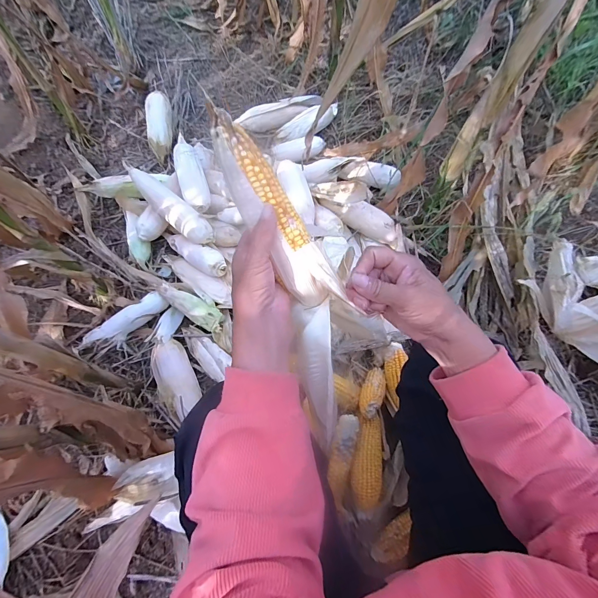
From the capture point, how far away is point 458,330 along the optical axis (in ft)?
0.966

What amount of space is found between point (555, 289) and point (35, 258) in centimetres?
97.4

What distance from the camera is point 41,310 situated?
29.12 inches

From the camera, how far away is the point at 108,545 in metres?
0.315

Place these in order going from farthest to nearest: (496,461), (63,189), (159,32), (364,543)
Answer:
(159,32), (63,189), (364,543), (496,461)

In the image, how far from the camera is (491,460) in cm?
29.5

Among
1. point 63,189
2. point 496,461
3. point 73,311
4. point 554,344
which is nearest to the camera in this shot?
point 496,461

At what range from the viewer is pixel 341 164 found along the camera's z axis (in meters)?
0.805

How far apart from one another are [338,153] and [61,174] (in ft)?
2.619

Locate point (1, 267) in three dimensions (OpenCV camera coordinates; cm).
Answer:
(-53.0, -5.5, 55.5)

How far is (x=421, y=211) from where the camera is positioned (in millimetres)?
748

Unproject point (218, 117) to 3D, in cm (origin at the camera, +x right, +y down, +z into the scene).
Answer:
(-8.2, -18.3, 31.4)

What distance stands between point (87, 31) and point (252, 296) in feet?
4.810

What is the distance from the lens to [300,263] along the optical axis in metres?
0.335

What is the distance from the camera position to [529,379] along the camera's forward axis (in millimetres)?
304

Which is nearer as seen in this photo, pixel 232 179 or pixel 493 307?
pixel 232 179

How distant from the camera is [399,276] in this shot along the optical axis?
312mm

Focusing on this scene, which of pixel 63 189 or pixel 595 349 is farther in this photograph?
pixel 63 189

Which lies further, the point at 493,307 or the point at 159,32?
the point at 159,32

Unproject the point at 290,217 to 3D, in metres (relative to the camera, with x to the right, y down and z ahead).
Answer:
(-0.009, -0.087, 0.332)

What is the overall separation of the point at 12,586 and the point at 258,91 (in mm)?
1319

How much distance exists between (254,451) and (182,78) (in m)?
1.220

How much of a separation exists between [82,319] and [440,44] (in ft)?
4.510
